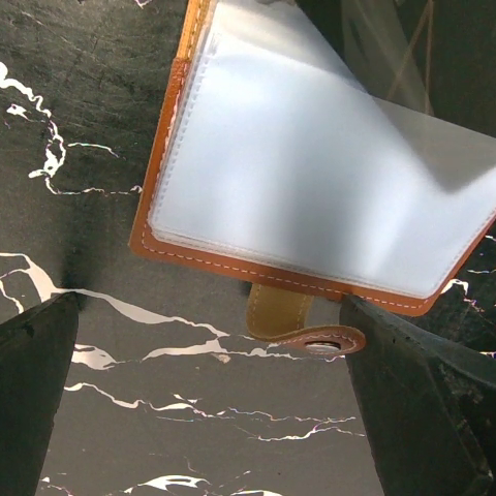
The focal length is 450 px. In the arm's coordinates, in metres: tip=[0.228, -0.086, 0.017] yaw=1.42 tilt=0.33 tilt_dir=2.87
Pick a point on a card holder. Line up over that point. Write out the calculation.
Card holder: at (300, 186)
Going straight down, the gripper lands at: (205, 301)
Offset right in the picture: about 0.025 m
Offset up in the picture: about 0.046 m
Picture right, in the arm's axes = (cos(yaw), sin(yaw)) = (cos(1.42), sin(1.42)) = (0.150, 0.989)
Picture up, in the arm's axes = (-sin(yaw), cos(yaw)) = (-0.989, 0.150)
Move = offset right * picture right + offset up * picture up = 0.025 * (0.150, 0.989) + 0.046 * (-0.989, 0.150) = (-0.042, 0.032) m
Goal = tip + move = (0.228, -0.086) + (-0.042, 0.032) = (0.186, -0.054) m
Distance to move = sqrt((-0.042)^2 + 0.032^2) = 0.053 m
Already lined up (within 0.02 m)? 0.053 >= 0.02, so no
